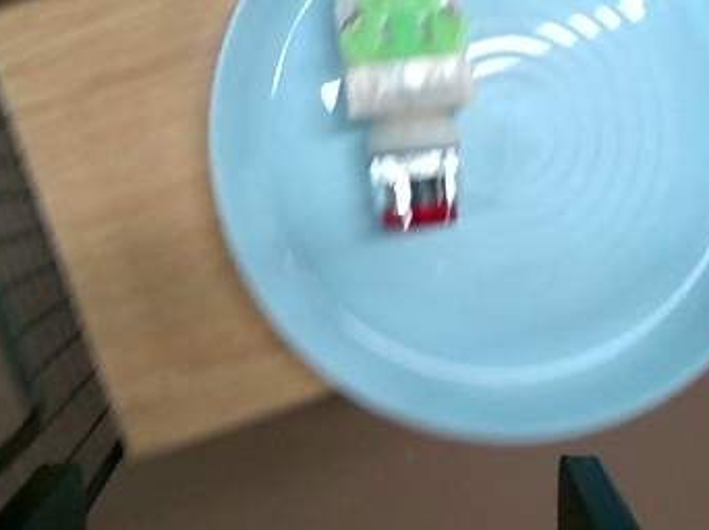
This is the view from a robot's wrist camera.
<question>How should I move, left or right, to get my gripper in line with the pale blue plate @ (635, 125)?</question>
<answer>Right</answer>
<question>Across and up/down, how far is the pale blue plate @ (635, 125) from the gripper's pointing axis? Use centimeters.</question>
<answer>9.4cm right, then 7.0cm up</answer>
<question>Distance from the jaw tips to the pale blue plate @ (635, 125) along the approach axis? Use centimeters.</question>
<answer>Around 10.3cm</answer>
